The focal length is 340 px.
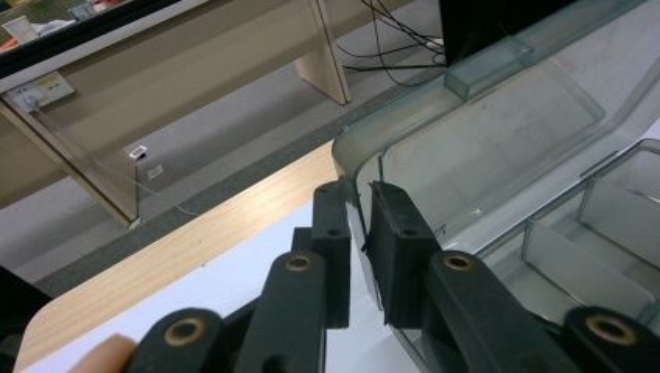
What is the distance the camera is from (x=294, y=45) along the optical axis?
4.931ft

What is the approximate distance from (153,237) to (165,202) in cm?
20.9

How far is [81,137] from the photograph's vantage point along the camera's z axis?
1.268 metres

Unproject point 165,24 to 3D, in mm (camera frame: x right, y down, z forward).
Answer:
(-591, -588, 1207)

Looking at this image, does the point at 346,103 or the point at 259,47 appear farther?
the point at 346,103

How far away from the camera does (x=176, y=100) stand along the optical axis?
1.378 metres

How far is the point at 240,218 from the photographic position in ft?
1.196

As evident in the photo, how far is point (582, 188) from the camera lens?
0.686ft

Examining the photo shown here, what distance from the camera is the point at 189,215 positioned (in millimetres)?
1458

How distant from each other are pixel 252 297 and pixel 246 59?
4.465 ft

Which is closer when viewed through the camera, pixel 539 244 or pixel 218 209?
pixel 539 244

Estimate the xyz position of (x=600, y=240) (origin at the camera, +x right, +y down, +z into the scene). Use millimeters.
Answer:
(172, 34, 213)

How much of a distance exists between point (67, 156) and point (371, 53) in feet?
5.426

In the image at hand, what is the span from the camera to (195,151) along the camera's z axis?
1854 millimetres

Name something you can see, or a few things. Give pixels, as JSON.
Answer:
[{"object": "lid", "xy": [483, 132]}]

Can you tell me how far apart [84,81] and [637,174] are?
4.865ft

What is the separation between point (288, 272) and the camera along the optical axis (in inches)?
2.67

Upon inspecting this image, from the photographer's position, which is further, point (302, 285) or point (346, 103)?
point (346, 103)
